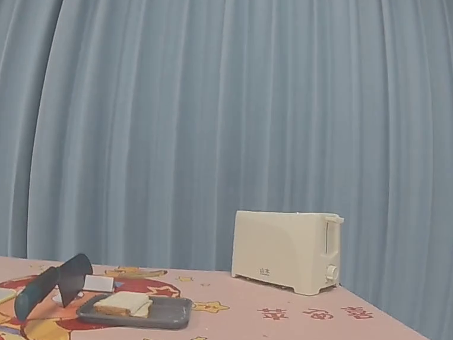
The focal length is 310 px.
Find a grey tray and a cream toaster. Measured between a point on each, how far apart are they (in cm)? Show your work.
Grey tray: pixel (168, 312), depth ≈ 42.2 cm
Cream toaster: pixel (282, 249), depth ≈ 62.3 cm
Offset across the image ≈ 20.3 cm
Depth offset = 62.3 - 42.2 = 20.1 cm
Total distance = sqrt(offset across the image^2 + depth offset^2) = sqrt(20.3^2 + 20.1^2) = 28.6 cm
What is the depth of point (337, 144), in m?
1.313
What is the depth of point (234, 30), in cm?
126.0
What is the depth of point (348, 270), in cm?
133.2
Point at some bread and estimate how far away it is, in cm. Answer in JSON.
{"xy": [124, 302], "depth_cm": 40.7}
